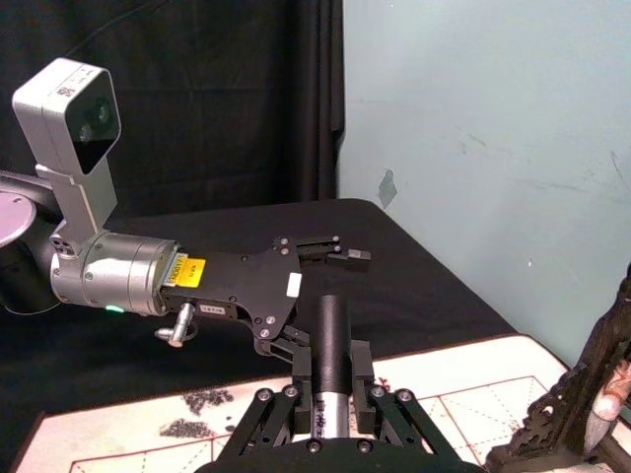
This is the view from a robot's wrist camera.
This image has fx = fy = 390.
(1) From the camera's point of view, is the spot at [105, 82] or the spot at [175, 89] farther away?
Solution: the spot at [175, 89]
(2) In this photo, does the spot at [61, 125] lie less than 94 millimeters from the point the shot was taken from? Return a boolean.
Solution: false
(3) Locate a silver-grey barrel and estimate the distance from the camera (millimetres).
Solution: [325, 406], 151 millimeters
